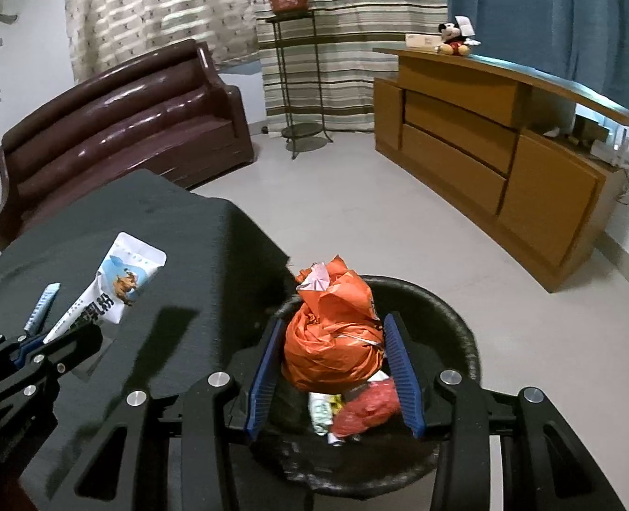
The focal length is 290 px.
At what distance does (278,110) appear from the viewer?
6.348ft

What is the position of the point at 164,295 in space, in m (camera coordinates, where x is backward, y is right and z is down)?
(-0.204, -0.119, 0.031)

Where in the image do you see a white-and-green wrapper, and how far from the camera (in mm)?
(323, 413), 300 mm

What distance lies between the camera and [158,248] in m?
0.25

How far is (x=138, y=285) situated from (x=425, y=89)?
1225mm

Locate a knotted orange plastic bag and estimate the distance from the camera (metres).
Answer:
[332,336], 0.095 metres

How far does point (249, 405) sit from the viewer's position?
0.219 feet

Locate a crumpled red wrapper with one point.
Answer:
(367, 409)

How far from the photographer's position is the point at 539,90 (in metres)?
0.57

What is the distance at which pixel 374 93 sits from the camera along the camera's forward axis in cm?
139.1

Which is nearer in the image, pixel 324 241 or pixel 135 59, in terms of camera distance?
pixel 324 241

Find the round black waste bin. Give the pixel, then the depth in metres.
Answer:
(463, 327), 0.242 metres

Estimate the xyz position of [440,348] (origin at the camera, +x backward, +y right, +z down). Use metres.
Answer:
(-0.262, 0.127, 0.096)

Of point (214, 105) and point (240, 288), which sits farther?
point (214, 105)

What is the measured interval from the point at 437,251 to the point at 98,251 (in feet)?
3.33

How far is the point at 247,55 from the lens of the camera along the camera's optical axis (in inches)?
68.36

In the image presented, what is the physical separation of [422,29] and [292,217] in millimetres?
1436

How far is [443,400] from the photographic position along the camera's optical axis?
65mm

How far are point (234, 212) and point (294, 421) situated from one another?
237mm

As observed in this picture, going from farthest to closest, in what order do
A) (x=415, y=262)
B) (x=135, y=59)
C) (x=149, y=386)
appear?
(x=135, y=59) → (x=415, y=262) → (x=149, y=386)

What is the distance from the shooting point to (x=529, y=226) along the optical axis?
2.517ft
